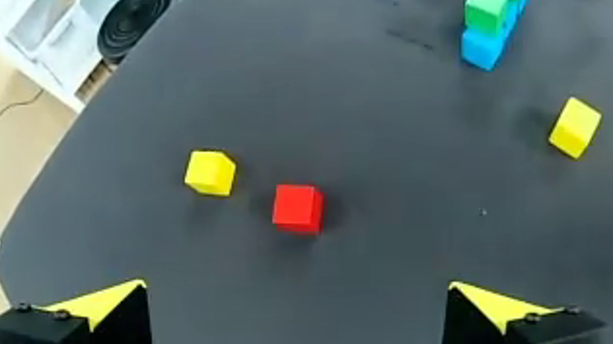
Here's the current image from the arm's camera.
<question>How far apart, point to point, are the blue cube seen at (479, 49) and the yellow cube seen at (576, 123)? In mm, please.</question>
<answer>roughly 106 millimetres</answer>
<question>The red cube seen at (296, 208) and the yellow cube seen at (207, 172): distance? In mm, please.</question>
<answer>Best guess: 88 millimetres.</answer>
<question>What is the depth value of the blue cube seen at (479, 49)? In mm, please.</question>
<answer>321 millimetres from the camera.</answer>
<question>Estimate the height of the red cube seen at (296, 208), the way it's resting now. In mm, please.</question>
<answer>Its top is 30 millimetres up.</answer>
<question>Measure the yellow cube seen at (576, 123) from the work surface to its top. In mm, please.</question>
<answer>It's 31 millimetres tall.</answer>
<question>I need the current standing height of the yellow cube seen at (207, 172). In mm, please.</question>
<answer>I'd say 30 millimetres.</answer>
